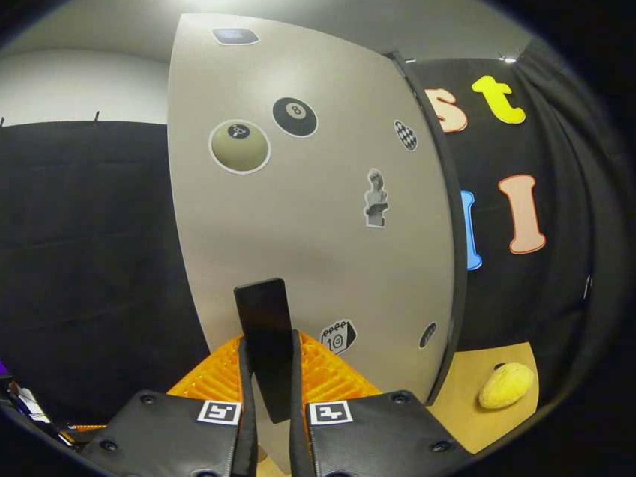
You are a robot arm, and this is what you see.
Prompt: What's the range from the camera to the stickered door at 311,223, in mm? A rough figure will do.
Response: 189 mm

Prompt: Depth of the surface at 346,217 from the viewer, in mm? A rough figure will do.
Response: 213 mm

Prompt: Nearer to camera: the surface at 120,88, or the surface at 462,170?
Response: the surface at 462,170

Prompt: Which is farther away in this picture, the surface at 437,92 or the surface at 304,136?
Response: the surface at 437,92

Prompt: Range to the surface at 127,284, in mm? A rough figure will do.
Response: 311 mm

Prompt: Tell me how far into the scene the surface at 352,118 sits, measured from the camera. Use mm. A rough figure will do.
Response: 229 mm

